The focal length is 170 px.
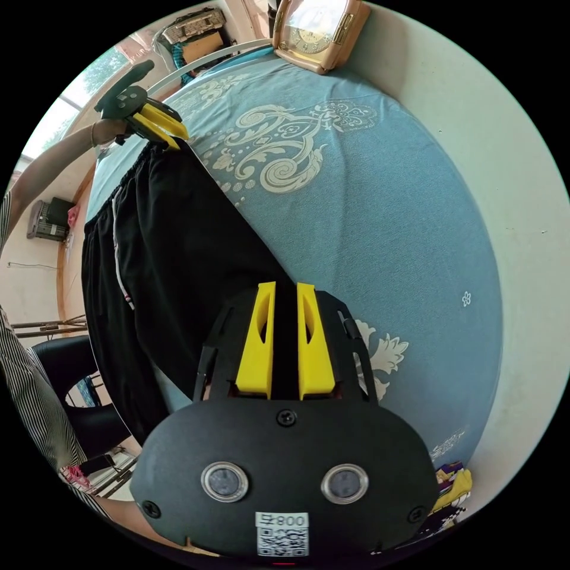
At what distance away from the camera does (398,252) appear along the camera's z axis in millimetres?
209

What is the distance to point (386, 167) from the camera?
0.207 meters

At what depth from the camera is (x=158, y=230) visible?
24.1 centimetres

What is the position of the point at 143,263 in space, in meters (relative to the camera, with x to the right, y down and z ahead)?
(-0.283, -0.056, 0.256)

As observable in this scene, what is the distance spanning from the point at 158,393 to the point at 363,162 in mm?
589

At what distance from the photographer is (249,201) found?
0.786 feet

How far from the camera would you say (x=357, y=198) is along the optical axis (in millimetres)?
215

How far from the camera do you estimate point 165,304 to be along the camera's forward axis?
24.8 cm

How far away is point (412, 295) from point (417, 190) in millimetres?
179

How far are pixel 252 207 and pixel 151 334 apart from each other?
292mm

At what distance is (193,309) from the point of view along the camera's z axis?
0.806 feet

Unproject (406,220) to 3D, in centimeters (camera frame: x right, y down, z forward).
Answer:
(18.4, -10.9, 20.6)

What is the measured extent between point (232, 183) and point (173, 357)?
32.2 cm

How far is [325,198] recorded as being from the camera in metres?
0.222

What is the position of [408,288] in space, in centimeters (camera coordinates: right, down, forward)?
(17.7, -0.5, 20.7)

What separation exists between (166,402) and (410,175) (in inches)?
25.42

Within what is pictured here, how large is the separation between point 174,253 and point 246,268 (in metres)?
0.139

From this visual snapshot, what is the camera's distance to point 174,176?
24.7 cm
